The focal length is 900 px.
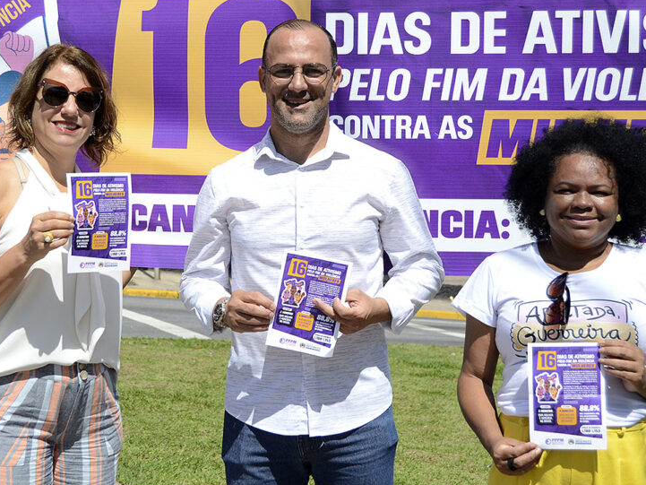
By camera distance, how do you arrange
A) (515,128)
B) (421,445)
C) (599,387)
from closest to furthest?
(599,387), (515,128), (421,445)

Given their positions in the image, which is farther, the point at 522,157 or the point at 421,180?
the point at 421,180

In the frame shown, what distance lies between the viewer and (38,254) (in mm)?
2466

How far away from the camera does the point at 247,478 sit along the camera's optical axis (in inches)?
107

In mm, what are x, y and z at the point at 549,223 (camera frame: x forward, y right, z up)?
(2691, 675, 56)

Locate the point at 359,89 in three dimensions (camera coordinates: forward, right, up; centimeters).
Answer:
(456, 19, 78)

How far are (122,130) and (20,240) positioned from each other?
88.6 inches

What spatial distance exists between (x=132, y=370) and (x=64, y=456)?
6321mm

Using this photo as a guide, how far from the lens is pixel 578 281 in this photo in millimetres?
2589

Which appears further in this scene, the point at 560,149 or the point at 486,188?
the point at 486,188

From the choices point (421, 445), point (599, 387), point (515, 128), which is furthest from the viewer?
point (421, 445)

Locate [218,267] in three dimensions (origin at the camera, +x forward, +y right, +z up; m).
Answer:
(2.89, -0.34, -0.08)

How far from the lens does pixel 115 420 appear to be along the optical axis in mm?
2753

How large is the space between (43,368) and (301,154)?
100 centimetres

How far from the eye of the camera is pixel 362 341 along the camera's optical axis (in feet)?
9.02

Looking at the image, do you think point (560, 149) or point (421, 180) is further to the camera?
point (421, 180)

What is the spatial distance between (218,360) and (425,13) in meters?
5.98

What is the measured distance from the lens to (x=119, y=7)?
463cm

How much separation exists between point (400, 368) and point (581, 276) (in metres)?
7.26

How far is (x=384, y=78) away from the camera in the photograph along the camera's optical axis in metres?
4.54

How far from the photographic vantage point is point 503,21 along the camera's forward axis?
14.6ft

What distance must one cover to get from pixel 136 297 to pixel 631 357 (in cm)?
1789

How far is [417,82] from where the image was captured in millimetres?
4517
